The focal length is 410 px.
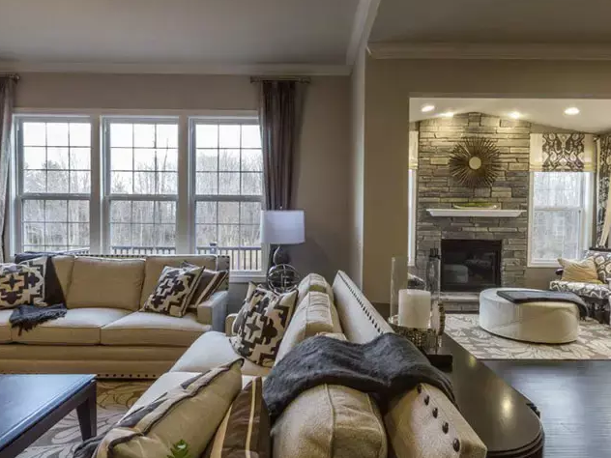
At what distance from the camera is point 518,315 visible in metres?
3.93

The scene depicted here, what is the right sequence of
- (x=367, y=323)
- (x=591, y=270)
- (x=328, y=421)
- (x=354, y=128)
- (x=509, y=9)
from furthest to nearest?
(x=591, y=270) > (x=354, y=128) > (x=509, y=9) > (x=367, y=323) > (x=328, y=421)

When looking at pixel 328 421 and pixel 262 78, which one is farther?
pixel 262 78

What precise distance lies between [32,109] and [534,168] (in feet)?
20.9

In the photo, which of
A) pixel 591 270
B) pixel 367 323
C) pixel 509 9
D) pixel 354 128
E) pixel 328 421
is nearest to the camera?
pixel 328 421

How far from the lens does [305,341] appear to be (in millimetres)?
1304

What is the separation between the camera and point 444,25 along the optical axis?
2.93 metres

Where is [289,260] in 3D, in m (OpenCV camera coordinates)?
(-0.16, 0.32, 4.18)

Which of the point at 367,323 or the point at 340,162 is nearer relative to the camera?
the point at 367,323

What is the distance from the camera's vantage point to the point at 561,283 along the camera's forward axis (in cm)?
507

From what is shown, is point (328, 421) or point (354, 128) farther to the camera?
point (354, 128)

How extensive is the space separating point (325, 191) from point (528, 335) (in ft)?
8.10

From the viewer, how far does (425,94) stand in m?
3.36

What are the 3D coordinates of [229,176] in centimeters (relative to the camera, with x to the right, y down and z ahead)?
(-82, -57, 443)

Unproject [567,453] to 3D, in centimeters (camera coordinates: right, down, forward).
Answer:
(139, 119, 211)

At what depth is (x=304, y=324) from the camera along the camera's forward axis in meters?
1.65

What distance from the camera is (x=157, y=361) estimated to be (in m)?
2.91

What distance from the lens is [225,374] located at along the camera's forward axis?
1.06m

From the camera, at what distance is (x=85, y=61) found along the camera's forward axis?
420cm

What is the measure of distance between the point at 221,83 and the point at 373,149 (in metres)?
1.95

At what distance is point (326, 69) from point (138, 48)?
182cm

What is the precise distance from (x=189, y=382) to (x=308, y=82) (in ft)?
12.2

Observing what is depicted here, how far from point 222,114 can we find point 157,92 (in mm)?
728
